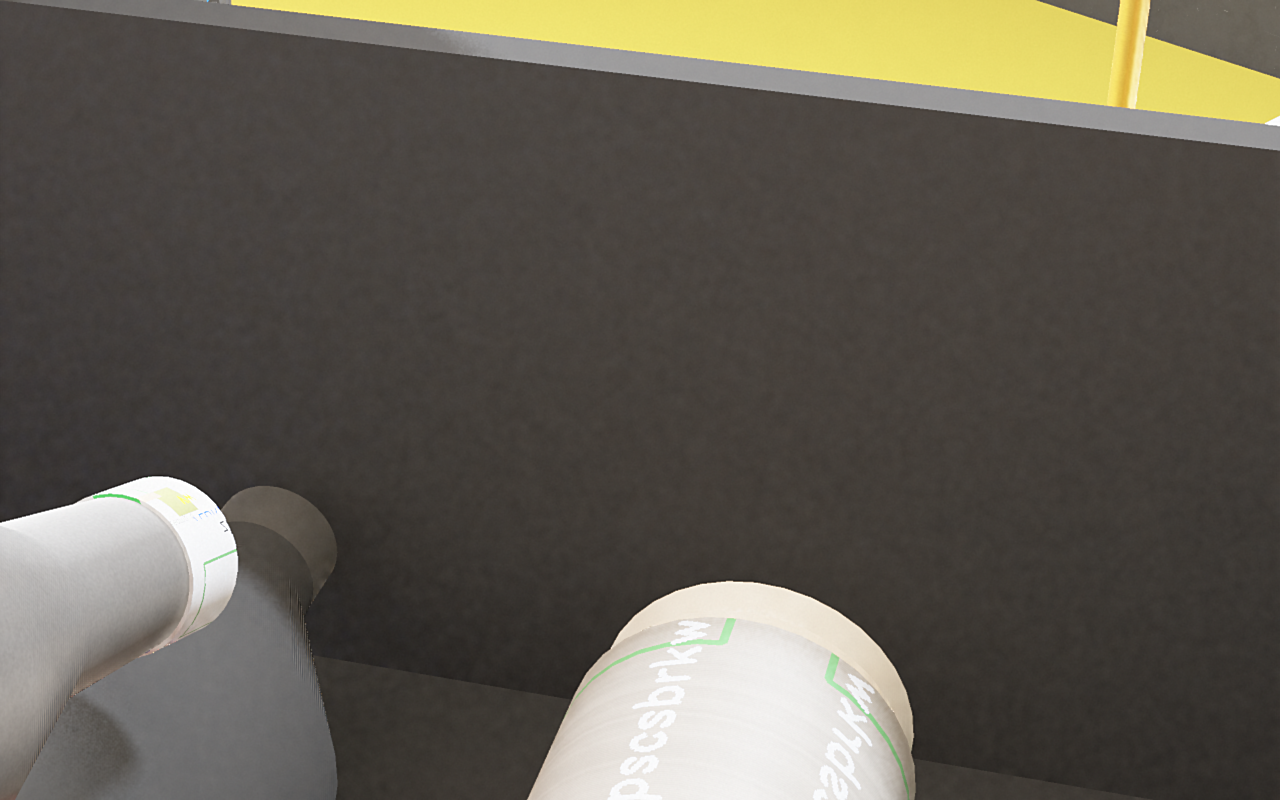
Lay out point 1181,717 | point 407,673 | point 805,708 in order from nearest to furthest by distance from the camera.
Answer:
1. point 805,708
2. point 1181,717
3. point 407,673

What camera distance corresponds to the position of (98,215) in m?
0.55

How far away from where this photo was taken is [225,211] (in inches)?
21.16

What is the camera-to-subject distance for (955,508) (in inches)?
20.82

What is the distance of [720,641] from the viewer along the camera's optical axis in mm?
476

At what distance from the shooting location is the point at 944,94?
1.611ft

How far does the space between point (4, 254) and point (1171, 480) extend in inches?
10.84

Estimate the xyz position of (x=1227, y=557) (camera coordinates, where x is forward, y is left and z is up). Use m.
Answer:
(0.518, -0.129, -0.035)

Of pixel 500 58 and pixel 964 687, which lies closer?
pixel 500 58

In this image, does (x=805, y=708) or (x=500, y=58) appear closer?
(x=805, y=708)

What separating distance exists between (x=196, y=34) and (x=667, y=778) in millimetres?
199

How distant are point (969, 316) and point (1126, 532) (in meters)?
0.06

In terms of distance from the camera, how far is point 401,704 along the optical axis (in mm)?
579

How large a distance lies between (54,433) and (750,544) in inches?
6.91

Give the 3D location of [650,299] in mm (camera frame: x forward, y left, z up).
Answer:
(522, -2, 22)

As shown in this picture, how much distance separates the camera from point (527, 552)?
0.56 m

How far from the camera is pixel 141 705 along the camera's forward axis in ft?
1.45

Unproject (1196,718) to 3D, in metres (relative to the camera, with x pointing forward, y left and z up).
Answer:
(0.540, -0.128, -0.073)

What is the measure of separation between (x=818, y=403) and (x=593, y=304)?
5.5cm

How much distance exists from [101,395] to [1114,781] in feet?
0.85

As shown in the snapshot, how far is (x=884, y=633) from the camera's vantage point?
550 millimetres

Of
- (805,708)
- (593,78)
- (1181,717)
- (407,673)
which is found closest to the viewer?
(805,708)
